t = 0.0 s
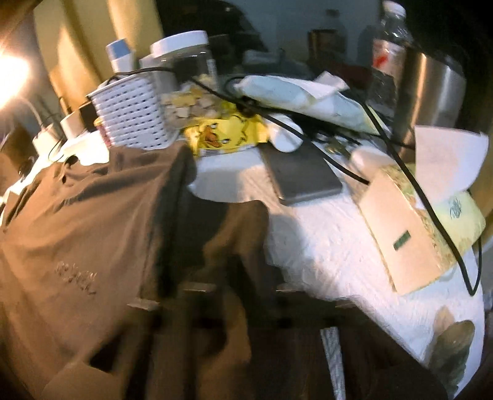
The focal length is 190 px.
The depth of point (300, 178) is 16.9 centimetres.
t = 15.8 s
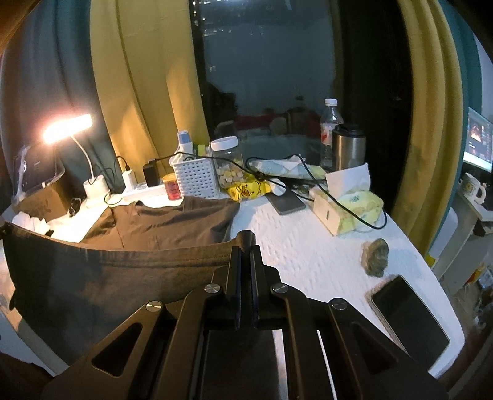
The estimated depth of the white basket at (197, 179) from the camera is 43.7 centimetres.
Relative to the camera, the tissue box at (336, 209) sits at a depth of 29.9 centimetres.
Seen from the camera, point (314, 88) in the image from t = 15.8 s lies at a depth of 67.7 centimetres.
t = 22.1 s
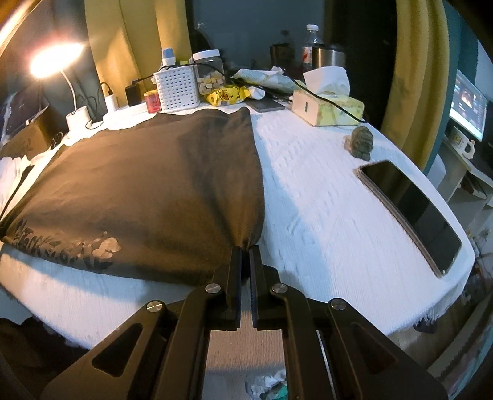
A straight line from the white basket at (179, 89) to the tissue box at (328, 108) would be 33.3 centimetres long.
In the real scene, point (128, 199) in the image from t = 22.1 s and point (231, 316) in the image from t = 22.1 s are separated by 16.9 centimetres, point to point.
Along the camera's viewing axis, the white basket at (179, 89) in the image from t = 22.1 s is 37.7 centimetres out.
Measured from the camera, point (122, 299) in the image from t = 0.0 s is 9.7 centimetres away.
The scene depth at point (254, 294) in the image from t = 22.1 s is 7.3 centimetres.
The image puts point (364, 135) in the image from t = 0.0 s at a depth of 20.3 centimetres.
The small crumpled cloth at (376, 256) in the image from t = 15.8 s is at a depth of 22.0 centimetres.
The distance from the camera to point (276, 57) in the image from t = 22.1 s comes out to 59.4 centimetres.
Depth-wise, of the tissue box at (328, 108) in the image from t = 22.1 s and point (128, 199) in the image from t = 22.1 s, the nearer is point (128, 199) in the image from t = 22.1 s.
